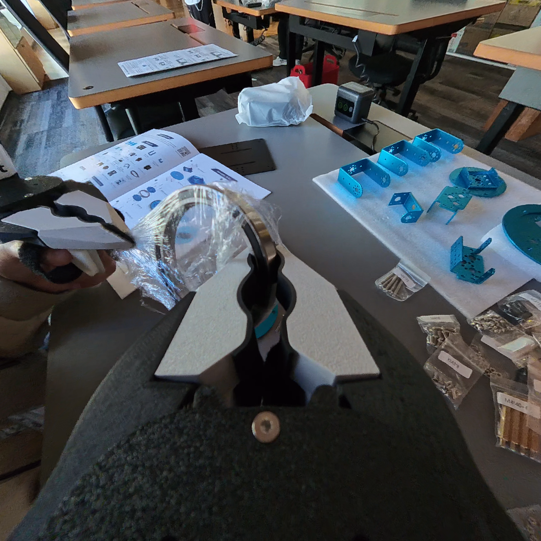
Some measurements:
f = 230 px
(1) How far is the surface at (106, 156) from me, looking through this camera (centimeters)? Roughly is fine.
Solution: Estimated at 50 centimeters.
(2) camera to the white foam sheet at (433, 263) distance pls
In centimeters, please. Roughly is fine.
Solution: It's 30 centimeters away.
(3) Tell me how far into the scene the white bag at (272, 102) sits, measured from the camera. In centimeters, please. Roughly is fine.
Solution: The camera is 51 centimeters from the white bag at (272, 102).
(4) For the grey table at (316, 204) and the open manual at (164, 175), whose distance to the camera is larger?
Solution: the open manual
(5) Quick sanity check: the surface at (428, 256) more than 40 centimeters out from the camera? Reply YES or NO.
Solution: NO
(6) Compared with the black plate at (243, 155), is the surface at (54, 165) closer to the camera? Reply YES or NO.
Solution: NO
